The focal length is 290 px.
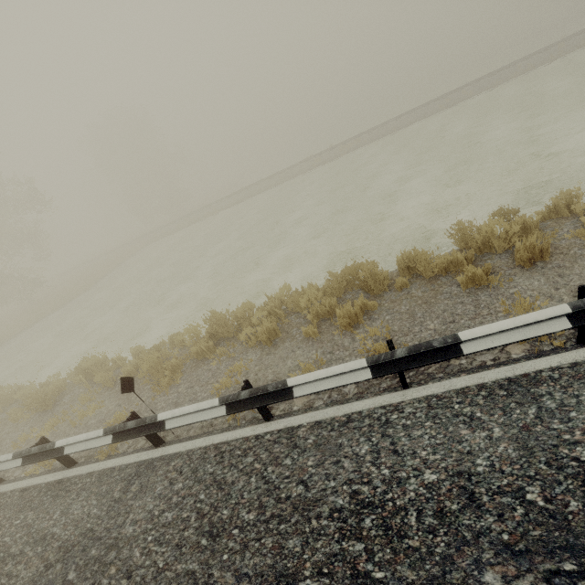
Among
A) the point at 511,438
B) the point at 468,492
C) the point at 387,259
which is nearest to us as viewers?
the point at 468,492

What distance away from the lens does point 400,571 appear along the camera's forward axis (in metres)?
2.28

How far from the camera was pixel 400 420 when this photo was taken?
3.38 metres

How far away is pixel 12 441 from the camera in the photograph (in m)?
6.98

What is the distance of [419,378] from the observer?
12.8ft

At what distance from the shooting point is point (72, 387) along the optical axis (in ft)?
28.2

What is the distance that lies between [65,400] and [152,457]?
5276 mm

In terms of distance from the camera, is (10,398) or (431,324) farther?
(10,398)

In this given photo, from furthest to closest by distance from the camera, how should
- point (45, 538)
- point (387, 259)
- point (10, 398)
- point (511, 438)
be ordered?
point (10, 398) > point (387, 259) > point (45, 538) > point (511, 438)

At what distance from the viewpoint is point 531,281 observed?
456 centimetres

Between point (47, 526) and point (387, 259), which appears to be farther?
point (387, 259)

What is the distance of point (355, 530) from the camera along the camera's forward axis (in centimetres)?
263

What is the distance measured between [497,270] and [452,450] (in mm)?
3598

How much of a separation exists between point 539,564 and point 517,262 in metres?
4.37

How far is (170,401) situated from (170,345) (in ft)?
8.94

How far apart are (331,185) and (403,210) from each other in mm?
12253

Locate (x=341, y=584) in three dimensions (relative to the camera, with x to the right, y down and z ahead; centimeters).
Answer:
(39, 235, 236)

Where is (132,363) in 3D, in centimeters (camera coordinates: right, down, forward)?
(-413, 183, 757)

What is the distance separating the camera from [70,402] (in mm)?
7734

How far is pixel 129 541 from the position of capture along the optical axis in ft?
11.3

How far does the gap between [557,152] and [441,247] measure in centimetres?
645

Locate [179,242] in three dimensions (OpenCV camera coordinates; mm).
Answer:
(-10806, -4769, 28000)

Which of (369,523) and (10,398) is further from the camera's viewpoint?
(10,398)
